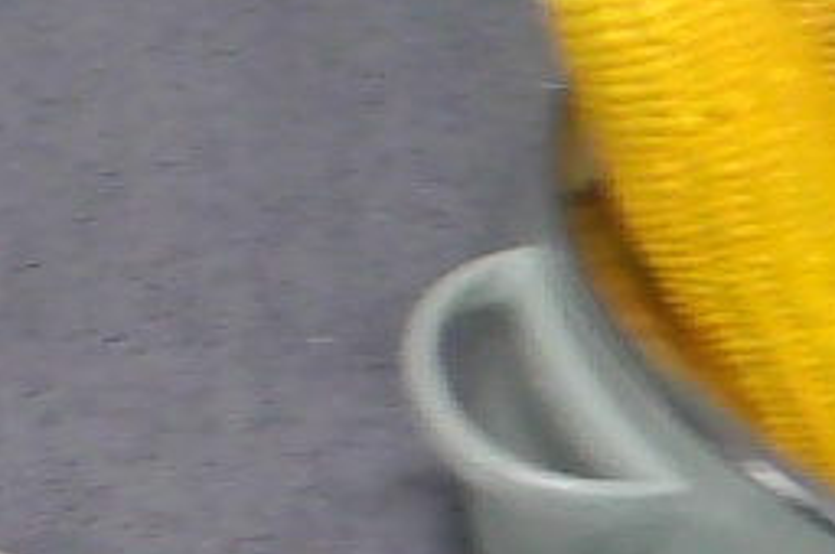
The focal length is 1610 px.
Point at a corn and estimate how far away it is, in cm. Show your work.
Location: (696, 76)
Opposite edges: (612, 181), (830, 85)
Apparent span = √((830 − 612)² + (181 − 85)²) = 238 px
True span ≈ 4.5 cm
Distance from the camera = focal length × true span ÷ apparent span = 1610 × 4.5 ÷ 238 = 30.4 cm
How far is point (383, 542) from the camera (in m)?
0.448
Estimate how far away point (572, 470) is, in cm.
32.5
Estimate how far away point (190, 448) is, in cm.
46.8
